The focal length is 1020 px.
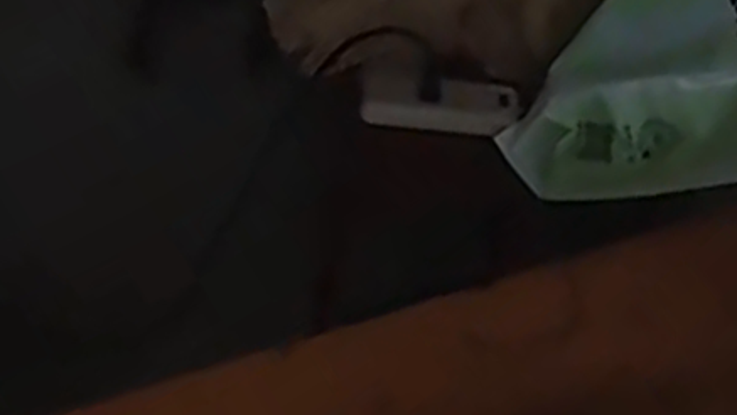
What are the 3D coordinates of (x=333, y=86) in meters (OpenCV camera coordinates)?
(-0.031, -0.109, 0.952)

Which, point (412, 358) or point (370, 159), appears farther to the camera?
point (370, 159)

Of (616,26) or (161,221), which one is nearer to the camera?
(616,26)

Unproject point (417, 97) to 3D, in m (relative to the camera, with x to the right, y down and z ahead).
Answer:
(0.044, -0.097, 0.905)

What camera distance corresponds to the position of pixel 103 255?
177.4cm

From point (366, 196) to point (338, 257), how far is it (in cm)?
7.7

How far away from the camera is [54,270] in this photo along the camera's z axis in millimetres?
1786

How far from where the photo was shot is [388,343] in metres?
0.490

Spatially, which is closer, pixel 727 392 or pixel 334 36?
pixel 727 392

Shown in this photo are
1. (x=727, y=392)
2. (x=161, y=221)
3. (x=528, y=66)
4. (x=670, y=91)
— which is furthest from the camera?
(x=161, y=221)

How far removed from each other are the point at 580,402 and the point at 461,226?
521 mm

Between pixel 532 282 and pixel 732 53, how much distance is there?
1.219 ft

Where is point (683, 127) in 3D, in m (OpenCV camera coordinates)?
(0.255, -0.066, 0.807)

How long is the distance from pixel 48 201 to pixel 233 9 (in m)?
0.512

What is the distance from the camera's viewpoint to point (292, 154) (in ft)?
3.281

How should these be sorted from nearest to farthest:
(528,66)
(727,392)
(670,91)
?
(727,392)
(670,91)
(528,66)

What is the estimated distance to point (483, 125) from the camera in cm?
92.2

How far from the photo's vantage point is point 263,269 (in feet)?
3.435

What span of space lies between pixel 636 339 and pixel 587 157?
37.7 cm

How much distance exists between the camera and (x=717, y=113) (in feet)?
2.588

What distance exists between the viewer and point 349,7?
93.6 cm

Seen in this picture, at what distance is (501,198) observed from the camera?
3.155 ft

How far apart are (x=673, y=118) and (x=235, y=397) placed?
1.607ft
